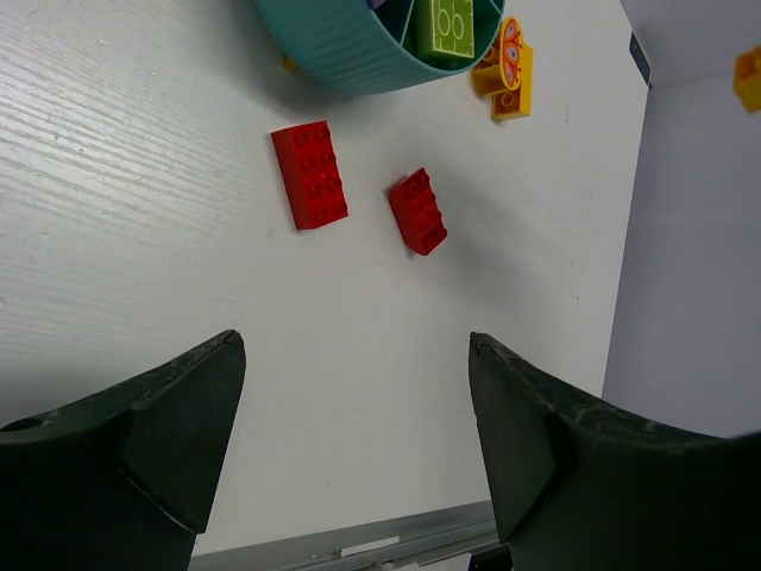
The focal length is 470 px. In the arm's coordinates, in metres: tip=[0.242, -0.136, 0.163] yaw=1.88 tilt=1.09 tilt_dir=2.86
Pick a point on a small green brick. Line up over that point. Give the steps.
Small green brick: at (445, 20)
Spot straight below the gripper: (162, 308)
Gap right in the picture ≈ 0.114 m
Gap up in the picture ≈ 0.158 m
Picture right, in the arm's axes = (cos(yaw), sin(yaw)) = (cos(1.88), sin(1.88)) = (-0.304, 0.953)
Picture up, in the arm's axes = (-sin(yaw), cos(yaw)) = (-0.953, -0.304)
Move = gap right · picture right + gap up · picture up = 0.114 · (-0.304, 0.953) + 0.158 · (-0.953, -0.304) = (-0.185, 0.061) m
New position = tip + move = (0.242, -0.136) + (-0.185, 0.061) = (0.057, -0.075) m
Distance to move = √((-0.185)² + 0.061²) = 0.195 m
Lined up before the move (within 0.02 m)? 0.195 ≥ 0.02, so no
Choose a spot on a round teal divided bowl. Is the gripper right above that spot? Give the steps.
Round teal divided bowl: at (345, 44)
Spot straight below the gripper: (162, 308)
Gap right in the picture ≈ 0.068 m
Gap up in the picture ≈ 0.139 m
Picture right, in the arm's axes = (cos(yaw), sin(yaw)) = (cos(1.88), sin(1.88)) = (-0.304, 0.953)
Picture up, in the arm's axes = (-sin(yaw), cos(yaw)) = (-0.953, -0.304)
Move = gap right · picture right + gap up · picture up = 0.068 · (-0.304, 0.953) + 0.139 · (-0.953, -0.304) = (-0.153, 0.023) m
New position = tip + move = (0.242, -0.136) + (-0.153, 0.023) = (0.089, -0.113) m
Distance to move = √((-0.153)² + 0.023²) = 0.155 m
Lined up (within 0.02 m)? 0.155 ≥ 0.02, so no
